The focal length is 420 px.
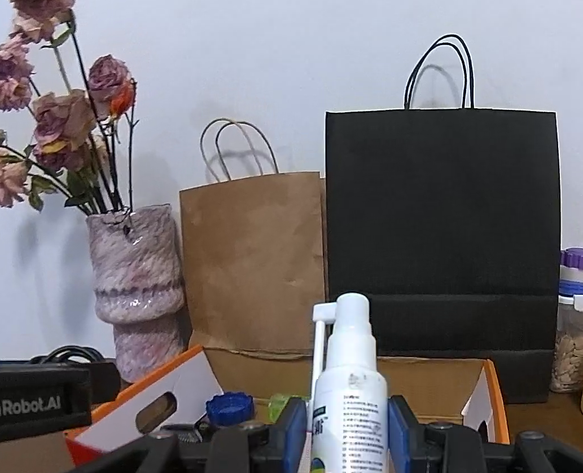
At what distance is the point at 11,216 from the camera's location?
2.422ft

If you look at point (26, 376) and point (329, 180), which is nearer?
point (26, 376)

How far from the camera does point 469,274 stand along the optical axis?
16.06 inches

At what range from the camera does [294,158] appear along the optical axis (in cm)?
56.5

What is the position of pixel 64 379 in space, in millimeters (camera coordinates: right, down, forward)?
(-73, 41, 113)

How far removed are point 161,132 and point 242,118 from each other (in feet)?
0.449

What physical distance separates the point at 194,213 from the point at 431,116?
1.087 feet

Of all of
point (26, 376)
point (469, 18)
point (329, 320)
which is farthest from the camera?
point (469, 18)

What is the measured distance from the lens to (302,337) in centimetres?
49.9

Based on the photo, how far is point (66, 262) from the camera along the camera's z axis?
0.701m

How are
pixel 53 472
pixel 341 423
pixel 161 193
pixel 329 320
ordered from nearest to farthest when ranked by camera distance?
1. pixel 341 423
2. pixel 329 320
3. pixel 53 472
4. pixel 161 193

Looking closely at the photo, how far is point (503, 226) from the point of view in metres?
0.393

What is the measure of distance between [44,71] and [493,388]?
887 mm

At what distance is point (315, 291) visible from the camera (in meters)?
0.500

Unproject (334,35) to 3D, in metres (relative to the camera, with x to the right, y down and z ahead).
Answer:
(0.050, -0.280, 0.532)

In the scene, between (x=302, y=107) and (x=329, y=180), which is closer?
(x=329, y=180)

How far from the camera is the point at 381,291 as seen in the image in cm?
43.6

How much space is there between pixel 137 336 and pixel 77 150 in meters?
0.258

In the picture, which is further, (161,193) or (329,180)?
(161,193)

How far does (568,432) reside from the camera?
316 millimetres

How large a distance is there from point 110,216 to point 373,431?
1.547 ft

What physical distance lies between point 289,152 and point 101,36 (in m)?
0.430

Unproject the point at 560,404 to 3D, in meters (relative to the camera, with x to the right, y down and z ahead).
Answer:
(0.300, 0.181, 0.372)
